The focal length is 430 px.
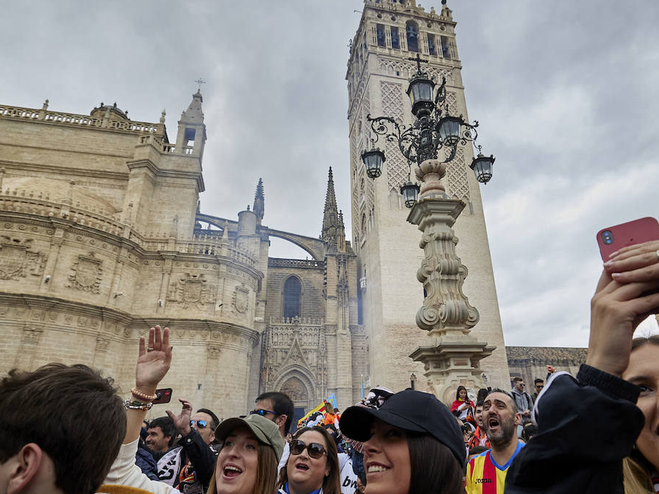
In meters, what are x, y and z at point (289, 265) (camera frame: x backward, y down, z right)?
(-30.56, 1.37, -2.71)

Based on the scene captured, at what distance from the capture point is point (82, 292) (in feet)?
63.9

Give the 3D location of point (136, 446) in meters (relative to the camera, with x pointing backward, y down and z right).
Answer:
(-2.64, 1.20, -1.14)

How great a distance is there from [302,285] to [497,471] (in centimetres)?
2698

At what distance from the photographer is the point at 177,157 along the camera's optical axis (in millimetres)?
26357

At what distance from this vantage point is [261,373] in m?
24.5

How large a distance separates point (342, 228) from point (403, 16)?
14.7 m

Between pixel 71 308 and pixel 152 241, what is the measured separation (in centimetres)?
509

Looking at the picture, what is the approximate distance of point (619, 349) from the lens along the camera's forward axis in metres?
0.97

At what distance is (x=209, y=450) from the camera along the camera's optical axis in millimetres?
4265

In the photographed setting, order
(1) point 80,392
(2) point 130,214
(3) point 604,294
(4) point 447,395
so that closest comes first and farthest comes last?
(3) point 604,294
(1) point 80,392
(4) point 447,395
(2) point 130,214

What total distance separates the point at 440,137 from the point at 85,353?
692 inches

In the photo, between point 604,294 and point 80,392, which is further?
point 80,392

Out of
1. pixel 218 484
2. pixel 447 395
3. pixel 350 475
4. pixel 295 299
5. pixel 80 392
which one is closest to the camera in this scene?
pixel 80 392

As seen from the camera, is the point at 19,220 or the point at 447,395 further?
the point at 19,220

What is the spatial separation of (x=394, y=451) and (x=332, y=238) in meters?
29.1

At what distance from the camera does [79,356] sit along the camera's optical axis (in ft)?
61.1

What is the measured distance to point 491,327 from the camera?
67.9 ft

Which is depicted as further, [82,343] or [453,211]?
[82,343]

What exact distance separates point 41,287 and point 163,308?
15.6 feet

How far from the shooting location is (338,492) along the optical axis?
9.82ft

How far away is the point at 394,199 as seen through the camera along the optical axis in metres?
22.7

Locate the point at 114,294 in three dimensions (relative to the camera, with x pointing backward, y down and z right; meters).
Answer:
(-20.16, 2.17, -9.59)
